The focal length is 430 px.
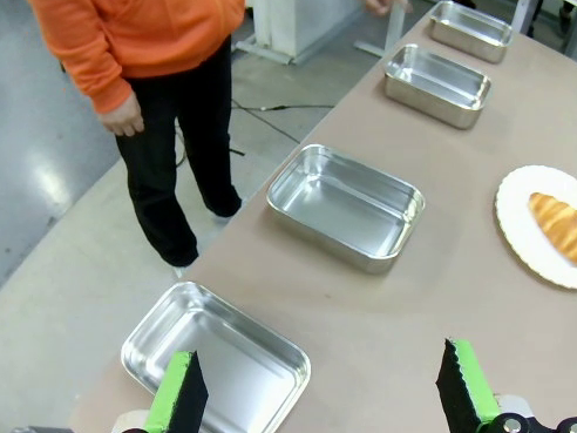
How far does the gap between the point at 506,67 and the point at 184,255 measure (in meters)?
1.157

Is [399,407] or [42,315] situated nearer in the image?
[399,407]

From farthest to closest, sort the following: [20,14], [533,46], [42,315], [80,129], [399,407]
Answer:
1. [20,14]
2. [80,129]
3. [42,315]
4. [533,46]
5. [399,407]

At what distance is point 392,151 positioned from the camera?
65.1 cm

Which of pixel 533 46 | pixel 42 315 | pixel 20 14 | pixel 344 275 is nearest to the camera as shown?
pixel 344 275

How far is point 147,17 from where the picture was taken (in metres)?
0.667

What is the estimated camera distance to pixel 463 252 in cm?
54.5

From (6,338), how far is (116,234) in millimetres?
648

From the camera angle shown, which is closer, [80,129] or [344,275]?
[344,275]

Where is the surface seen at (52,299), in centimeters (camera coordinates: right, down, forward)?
(-94.9, 32.0, 150.1)

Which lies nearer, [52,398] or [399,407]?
[399,407]

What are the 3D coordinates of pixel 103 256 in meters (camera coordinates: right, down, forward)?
(-0.749, 0.154, 1.610)

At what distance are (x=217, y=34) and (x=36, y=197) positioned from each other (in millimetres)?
1474

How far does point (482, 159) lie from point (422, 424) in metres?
0.433

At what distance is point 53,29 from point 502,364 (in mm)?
822

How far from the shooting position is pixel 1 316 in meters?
1.453

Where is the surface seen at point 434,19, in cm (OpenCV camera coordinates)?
(31.2, -42.9, 81.5)

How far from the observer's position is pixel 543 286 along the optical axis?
0.511m

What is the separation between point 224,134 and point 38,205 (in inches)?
43.90

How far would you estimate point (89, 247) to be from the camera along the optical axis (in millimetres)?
1638

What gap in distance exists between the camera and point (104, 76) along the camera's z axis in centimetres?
70.0

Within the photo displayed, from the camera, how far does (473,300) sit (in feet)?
1.651

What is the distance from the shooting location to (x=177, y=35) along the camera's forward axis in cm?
74.1
